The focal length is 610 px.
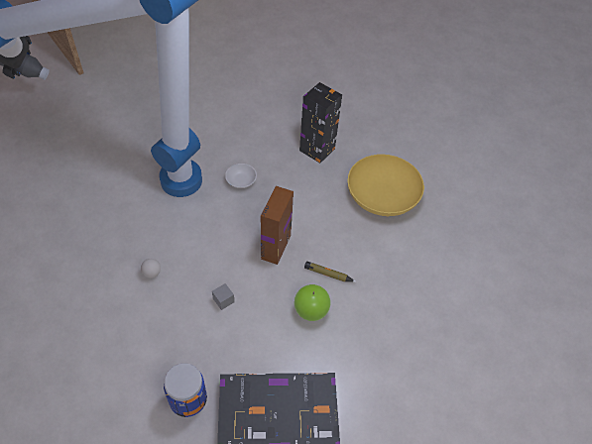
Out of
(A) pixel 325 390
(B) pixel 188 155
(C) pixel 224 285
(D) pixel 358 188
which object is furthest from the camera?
(D) pixel 358 188

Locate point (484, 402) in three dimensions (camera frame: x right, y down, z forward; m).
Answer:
(0.371, 0.357, 1.206)

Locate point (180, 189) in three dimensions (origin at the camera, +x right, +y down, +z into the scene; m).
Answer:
(-0.274, -0.077, 1.448)

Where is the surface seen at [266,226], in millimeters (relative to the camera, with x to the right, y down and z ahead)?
(-62, 9, 1268)

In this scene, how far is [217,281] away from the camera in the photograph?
1340mm

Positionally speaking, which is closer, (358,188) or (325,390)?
(325,390)

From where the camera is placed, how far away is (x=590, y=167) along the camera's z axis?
5.203ft

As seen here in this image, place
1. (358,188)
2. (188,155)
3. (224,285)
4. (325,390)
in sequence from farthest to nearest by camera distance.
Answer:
(358,188), (188,155), (224,285), (325,390)

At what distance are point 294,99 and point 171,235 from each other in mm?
547

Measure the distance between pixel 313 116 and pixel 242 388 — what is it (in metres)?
0.652

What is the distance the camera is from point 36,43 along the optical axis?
178.9 centimetres

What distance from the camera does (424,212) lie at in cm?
147.8

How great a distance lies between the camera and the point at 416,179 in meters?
1.491

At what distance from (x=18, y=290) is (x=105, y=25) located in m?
0.927

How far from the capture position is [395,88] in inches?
68.29

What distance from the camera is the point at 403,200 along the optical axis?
4.887ft

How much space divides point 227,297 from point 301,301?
15.9 centimetres

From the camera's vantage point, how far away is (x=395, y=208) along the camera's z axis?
1.474 meters

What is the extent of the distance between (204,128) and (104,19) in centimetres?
53.1

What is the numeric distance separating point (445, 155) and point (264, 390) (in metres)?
0.796

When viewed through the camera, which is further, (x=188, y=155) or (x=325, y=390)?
(x=188, y=155)

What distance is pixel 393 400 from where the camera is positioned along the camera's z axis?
1200 millimetres

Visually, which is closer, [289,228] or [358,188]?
[289,228]
